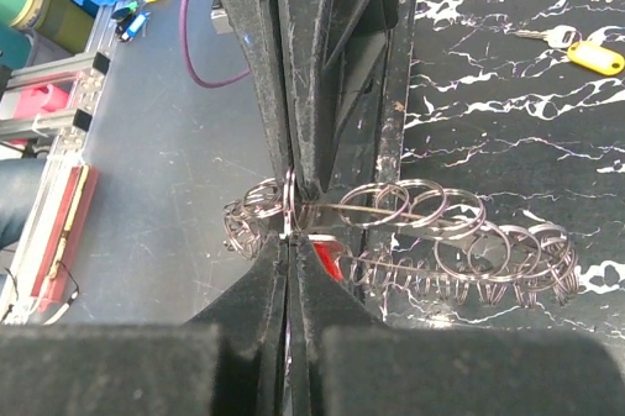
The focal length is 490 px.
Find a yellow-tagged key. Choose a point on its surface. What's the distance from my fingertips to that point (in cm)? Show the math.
Where the fingertips would meet: pixel (289, 244), depth ≈ 14.9 cm
Yellow-tagged key: pixel (586, 54), depth ≈ 44.1 cm
Forward = object depth - fingertip depth = 44.1 - 14.9 = 29.2 cm
Right of the fingertips ≈ 27.0 cm
Down from the fingertips ≈ -13.5 cm
Distance = √(forward² + right² + down²) = √(29.2² + 27.0² + (-13.5)²) = 42.0 cm
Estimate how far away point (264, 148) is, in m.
0.595
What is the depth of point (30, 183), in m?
0.853
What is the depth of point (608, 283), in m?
0.376
